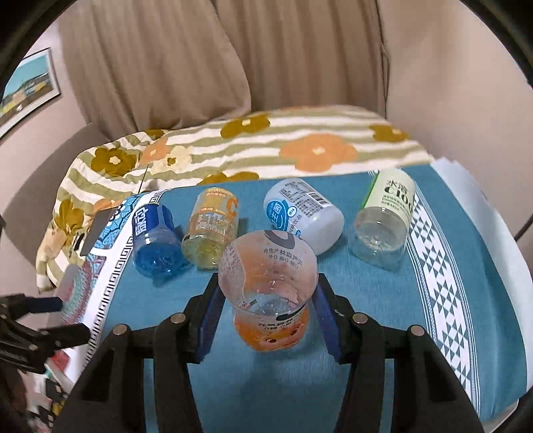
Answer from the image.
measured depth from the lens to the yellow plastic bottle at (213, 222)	0.208 m.
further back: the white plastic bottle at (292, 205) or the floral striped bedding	The floral striped bedding.
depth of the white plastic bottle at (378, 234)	0.185 m.
